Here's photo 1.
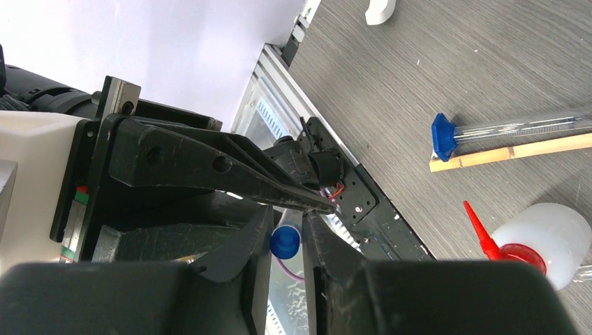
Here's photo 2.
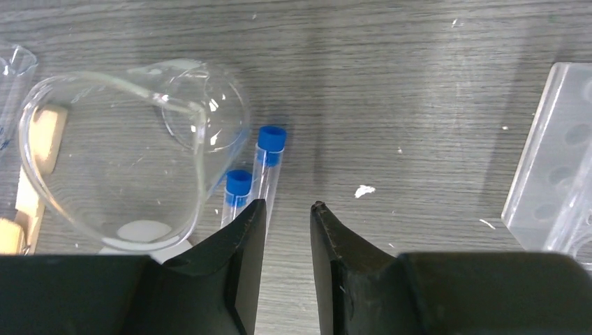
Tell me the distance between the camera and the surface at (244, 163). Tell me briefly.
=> Close to 0.156 metres.
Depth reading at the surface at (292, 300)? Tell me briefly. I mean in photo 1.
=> Estimated at 0.698 metres.
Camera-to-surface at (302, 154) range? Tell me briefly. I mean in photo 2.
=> That's 0.151 metres.
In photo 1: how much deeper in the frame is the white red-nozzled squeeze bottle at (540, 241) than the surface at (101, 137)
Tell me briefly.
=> Depth difference is 0.124 metres.
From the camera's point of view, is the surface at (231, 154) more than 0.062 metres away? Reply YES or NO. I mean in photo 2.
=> YES.
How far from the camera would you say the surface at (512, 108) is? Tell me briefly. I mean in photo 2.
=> 0.127 metres.
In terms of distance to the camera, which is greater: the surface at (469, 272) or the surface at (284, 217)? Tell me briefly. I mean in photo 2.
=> The surface at (284, 217) is the farther one.
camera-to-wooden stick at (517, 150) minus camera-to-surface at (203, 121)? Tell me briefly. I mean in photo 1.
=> by 0.131 metres
